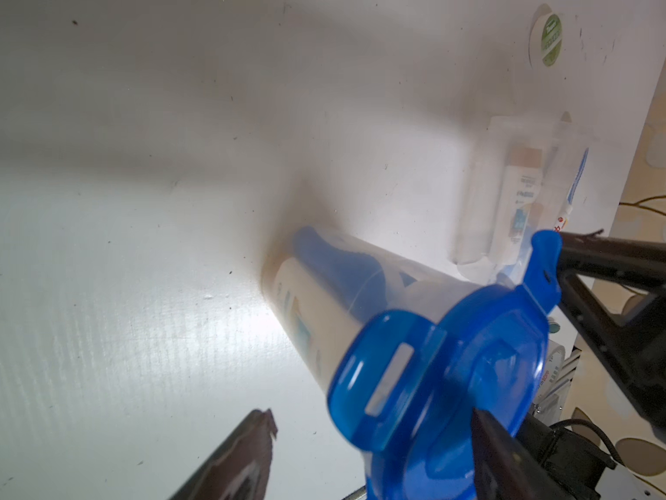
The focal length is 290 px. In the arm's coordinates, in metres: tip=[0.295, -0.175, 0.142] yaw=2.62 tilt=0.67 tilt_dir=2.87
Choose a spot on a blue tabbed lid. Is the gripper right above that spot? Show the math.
Blue tabbed lid: at (474, 364)
Where the gripper would land: (369, 423)
Gap right in the image ≈ 0.027 m
Gap up in the image ≈ 0.020 m
Image right, in the arm's axes = (cos(yaw), sin(yaw)) = (cos(2.62), sin(2.62)) = (-0.867, 0.498)
Image up, in the arm's axes = (-sin(yaw), cos(yaw)) = (-0.498, -0.867)
Move = gap right · image right + gap up · image up = 0.027 · (-0.867, 0.498) + 0.020 · (-0.498, -0.867) = (-0.033, -0.004) m
Target = tip + move = (0.295, -0.175) + (-0.033, -0.004) = (0.262, -0.179) m
Length of the move = √((-0.033)² + (-0.004)²) = 0.033 m
Lined up (within 0.02 m)? 0.033 ≥ 0.02, so no
